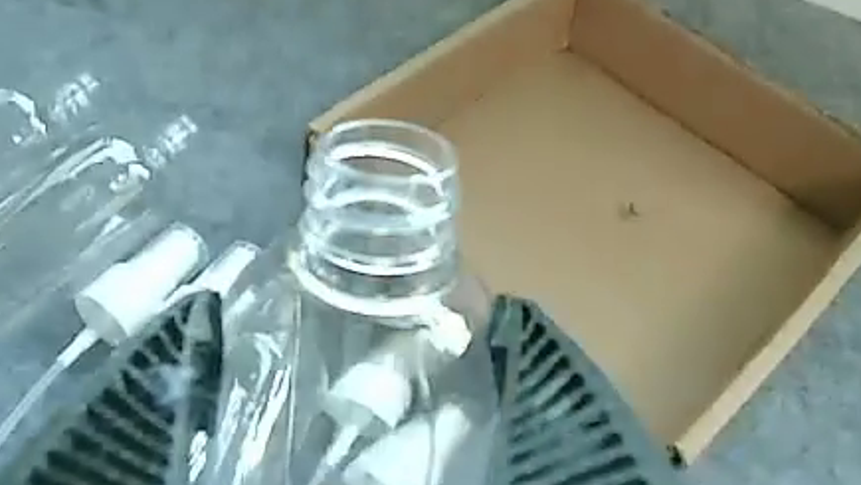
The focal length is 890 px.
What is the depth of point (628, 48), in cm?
37.3
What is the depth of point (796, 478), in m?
0.27
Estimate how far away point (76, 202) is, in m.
0.32
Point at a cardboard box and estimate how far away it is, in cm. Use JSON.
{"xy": [669, 198], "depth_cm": 34.3}
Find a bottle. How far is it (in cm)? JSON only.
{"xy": [331, 297], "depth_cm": 11.8}
